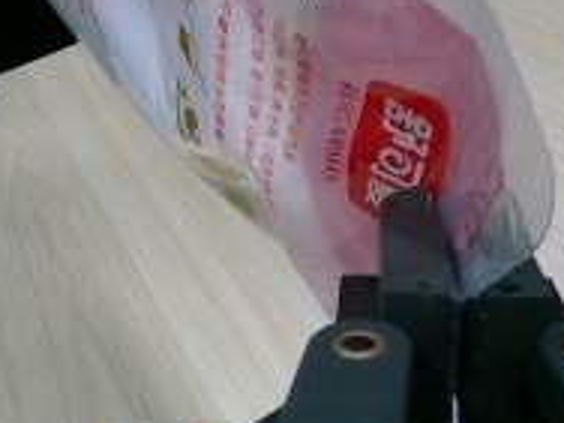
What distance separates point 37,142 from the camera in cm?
50.3

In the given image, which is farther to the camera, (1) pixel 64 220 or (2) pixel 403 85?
(1) pixel 64 220

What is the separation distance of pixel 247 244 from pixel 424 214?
0.279 m

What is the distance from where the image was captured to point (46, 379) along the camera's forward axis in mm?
342

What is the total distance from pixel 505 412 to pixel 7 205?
42.8 cm

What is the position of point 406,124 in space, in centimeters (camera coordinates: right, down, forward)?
(2.2, -1.5, 11.2)

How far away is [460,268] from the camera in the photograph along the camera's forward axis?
0.091 metres

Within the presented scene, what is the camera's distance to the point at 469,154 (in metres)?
0.100

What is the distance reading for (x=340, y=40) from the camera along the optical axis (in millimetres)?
114

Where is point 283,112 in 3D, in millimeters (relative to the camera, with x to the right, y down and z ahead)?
(1, -21, 138)

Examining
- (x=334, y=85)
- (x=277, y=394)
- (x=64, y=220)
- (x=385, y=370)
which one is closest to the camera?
(x=385, y=370)

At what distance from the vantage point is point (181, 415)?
1.010 ft

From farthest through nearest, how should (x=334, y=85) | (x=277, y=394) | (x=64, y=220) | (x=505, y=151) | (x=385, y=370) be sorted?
1. (x=64, y=220)
2. (x=277, y=394)
3. (x=334, y=85)
4. (x=505, y=151)
5. (x=385, y=370)

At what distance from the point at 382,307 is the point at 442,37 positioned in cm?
4.5

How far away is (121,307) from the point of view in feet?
1.195

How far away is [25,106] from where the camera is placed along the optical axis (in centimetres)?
54.6

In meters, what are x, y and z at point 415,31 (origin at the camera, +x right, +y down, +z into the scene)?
(0.022, -0.029, 0.102)

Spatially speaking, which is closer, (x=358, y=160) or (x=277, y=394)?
(x=358, y=160)

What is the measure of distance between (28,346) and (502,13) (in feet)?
1.320

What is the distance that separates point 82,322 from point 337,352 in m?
0.315

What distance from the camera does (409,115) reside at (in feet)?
0.362

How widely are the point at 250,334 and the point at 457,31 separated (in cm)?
25.5

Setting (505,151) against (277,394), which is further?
(277,394)
